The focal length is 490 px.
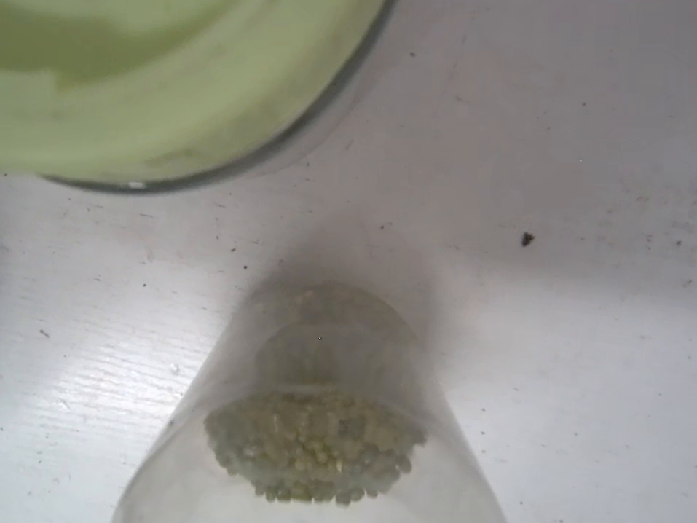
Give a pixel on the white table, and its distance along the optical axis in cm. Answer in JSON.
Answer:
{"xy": [690, 350], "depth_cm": 17.8}

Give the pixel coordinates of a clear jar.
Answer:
[312,518]

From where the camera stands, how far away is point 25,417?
0.17 meters

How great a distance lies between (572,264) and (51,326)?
0.593 feet

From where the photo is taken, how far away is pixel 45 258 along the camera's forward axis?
160 mm

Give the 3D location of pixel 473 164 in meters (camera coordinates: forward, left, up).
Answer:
(0.163, -0.038, 0.028)

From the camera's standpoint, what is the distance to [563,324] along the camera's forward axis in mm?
174

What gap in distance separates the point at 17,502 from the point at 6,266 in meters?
0.09

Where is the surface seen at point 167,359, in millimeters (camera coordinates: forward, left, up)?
(169, 65, -33)

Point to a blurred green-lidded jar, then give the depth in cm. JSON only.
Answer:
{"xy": [44, 10], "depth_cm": 5.4}

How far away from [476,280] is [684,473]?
10.2 cm

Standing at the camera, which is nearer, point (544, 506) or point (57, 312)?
point (57, 312)

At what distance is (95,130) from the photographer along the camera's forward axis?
0.05m

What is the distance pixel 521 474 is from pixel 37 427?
0.595 ft

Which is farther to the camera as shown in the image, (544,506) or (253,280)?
(544,506)

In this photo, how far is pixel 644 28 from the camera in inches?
6.29

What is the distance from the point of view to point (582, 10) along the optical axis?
0.16 m

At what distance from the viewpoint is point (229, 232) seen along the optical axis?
16.2 cm

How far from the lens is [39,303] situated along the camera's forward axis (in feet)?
0.53

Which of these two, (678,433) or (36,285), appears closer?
(36,285)
